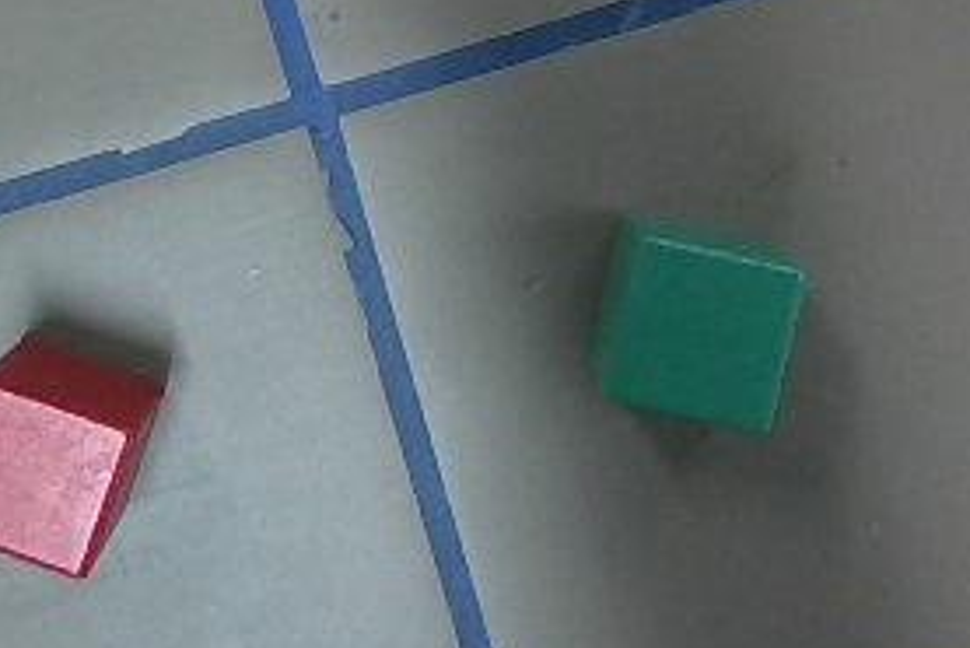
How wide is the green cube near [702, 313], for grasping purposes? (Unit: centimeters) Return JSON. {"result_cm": 5.3}
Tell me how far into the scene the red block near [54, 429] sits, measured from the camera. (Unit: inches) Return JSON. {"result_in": 18.4}
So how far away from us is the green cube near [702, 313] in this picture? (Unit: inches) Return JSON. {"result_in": 18.0}
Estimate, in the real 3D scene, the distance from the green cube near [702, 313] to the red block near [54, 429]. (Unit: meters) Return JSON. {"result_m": 0.188}
